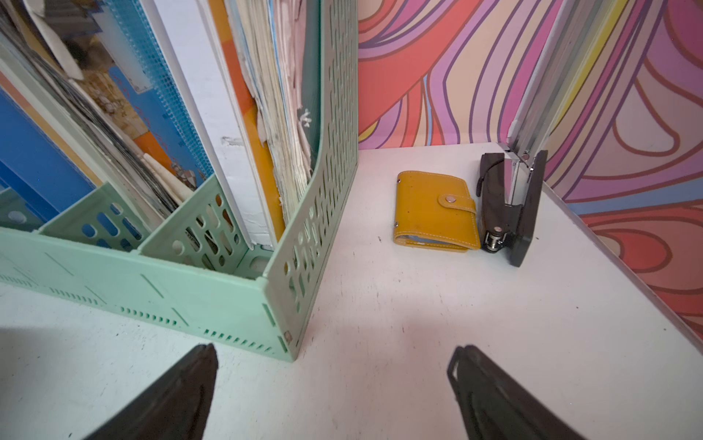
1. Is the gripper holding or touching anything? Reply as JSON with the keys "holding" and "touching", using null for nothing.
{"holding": null, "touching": null}
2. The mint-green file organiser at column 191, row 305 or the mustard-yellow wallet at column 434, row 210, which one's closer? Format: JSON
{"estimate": "mint-green file organiser"}
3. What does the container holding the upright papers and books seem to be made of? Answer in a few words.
Moulded plastic
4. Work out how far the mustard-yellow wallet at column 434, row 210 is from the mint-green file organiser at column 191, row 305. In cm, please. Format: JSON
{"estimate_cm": 23.4}
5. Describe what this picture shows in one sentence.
A gripper's two dark fingers reach over a white surface with a pale green organiser full of papers and books, a mustard-yellow wallet and a dark object beside it, in front of a colourful swirly-patterned backdrop.
